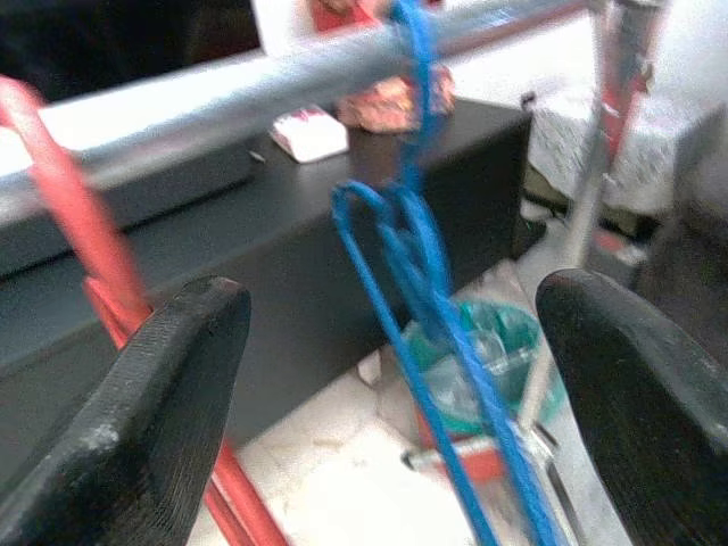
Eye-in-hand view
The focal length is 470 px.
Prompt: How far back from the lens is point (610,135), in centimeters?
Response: About 34.1 cm.

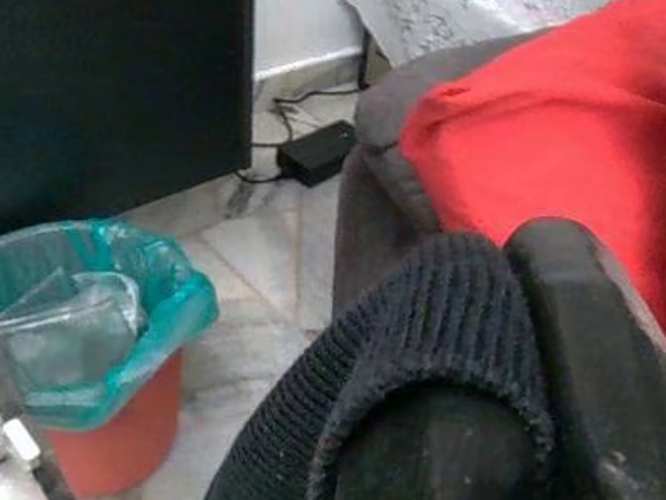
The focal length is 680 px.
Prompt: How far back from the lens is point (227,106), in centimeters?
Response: About 90.7 cm.

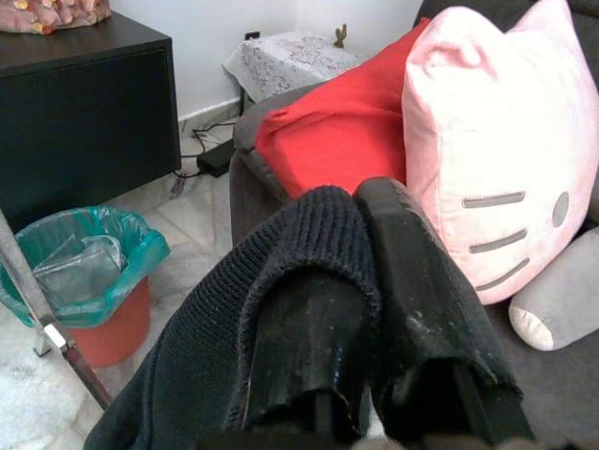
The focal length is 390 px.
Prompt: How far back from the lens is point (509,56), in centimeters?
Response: About 38.8 cm.

